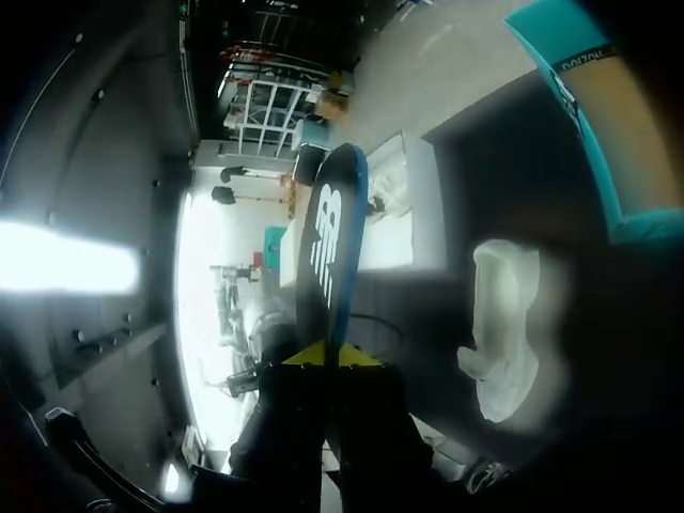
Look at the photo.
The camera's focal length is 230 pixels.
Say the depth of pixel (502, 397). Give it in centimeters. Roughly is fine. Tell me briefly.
From where the picture was taken, pixel (502, 397) is about 20 cm away.
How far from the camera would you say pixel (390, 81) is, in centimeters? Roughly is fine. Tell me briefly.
The estimated depth of pixel (390, 81) from the camera is 174 cm.
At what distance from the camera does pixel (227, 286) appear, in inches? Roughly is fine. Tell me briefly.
The camera is separated from pixel (227, 286) by 60 in.
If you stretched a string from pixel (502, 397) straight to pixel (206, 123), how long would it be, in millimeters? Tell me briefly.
The estimated distance from pixel (206, 123) to pixel (502, 397) is 5811 mm.
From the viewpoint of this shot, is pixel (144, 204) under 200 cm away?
Nope
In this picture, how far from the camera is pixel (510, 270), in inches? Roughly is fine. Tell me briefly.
The distance between the lens and pixel (510, 270) is 9 in.
